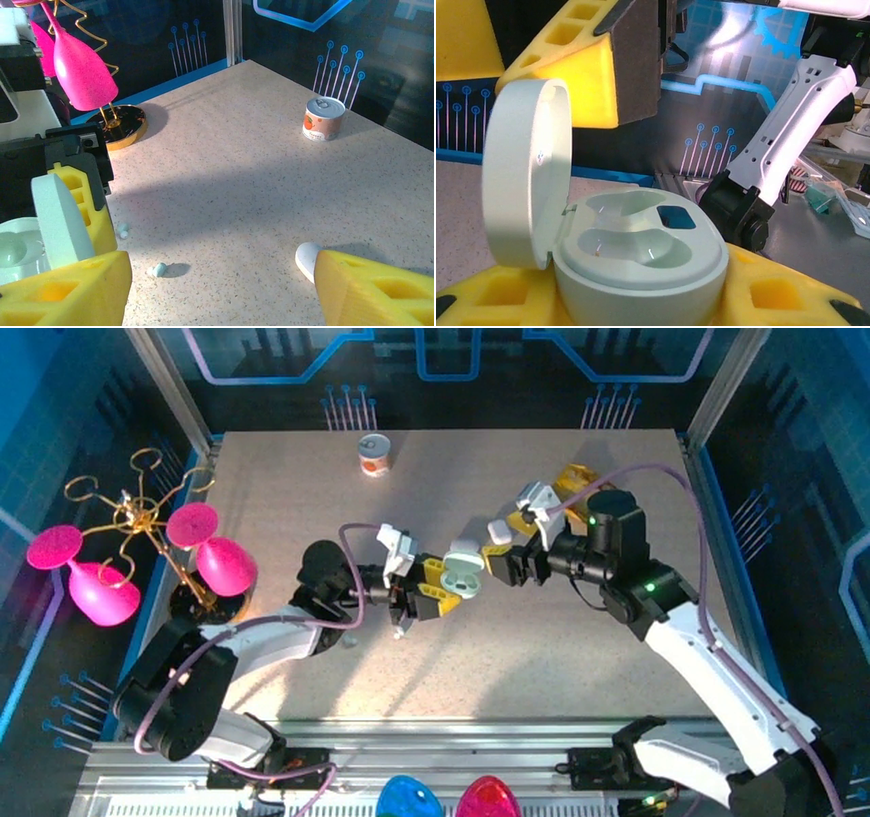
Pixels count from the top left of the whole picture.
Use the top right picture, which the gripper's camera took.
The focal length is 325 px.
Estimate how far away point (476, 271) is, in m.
0.400
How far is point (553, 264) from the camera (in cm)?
6.9
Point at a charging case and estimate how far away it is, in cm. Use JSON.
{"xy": [640, 266], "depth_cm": 6.0}
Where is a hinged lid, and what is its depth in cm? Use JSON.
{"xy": [527, 175], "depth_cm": 5.3}
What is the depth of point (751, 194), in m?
0.390
